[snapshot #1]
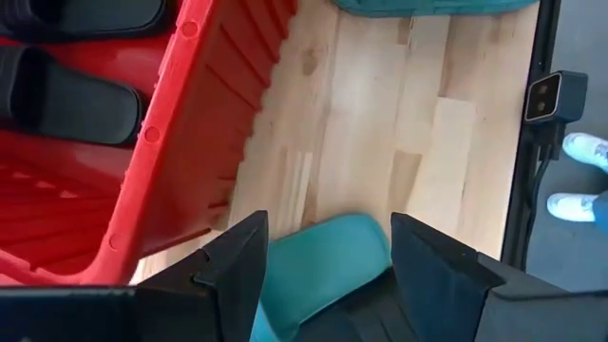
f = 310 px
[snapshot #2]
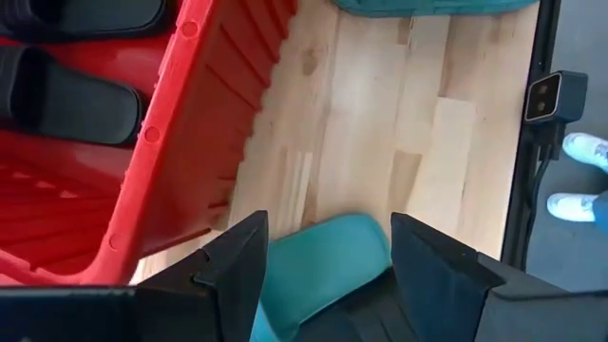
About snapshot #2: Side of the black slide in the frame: left.
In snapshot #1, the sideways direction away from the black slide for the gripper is right.
